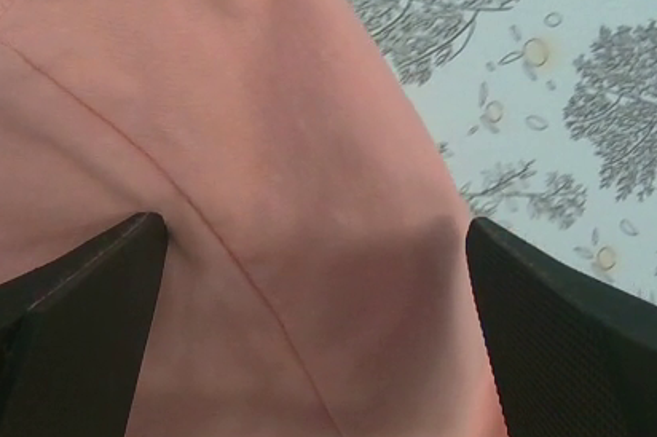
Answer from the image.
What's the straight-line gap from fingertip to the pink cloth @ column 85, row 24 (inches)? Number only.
2.8

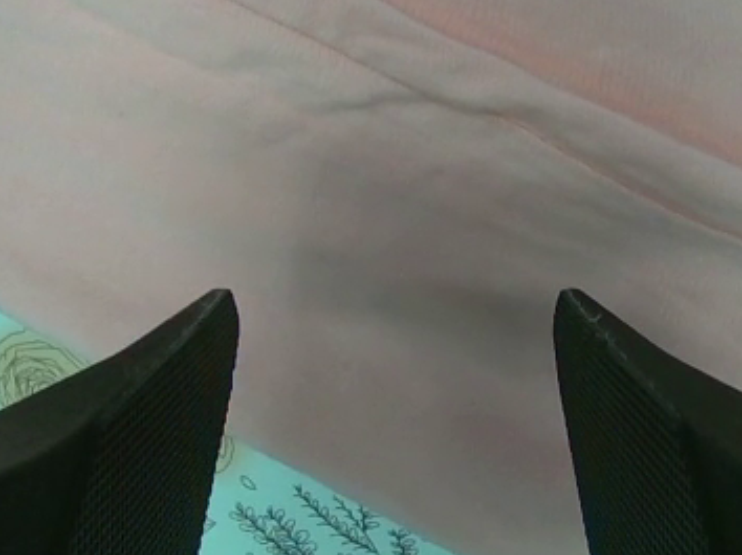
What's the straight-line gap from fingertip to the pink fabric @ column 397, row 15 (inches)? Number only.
2.2

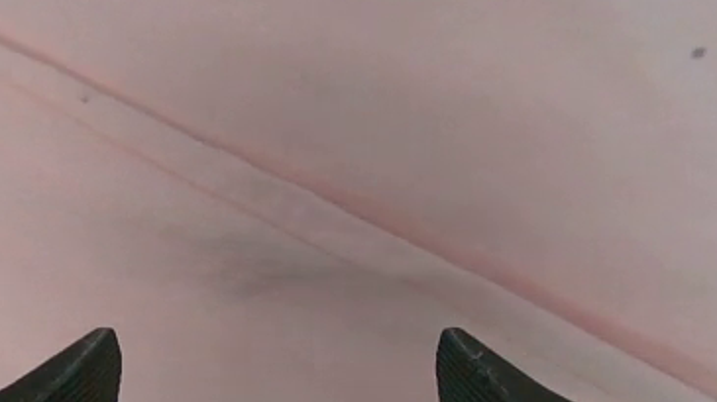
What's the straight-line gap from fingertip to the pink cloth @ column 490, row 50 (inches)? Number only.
4.3

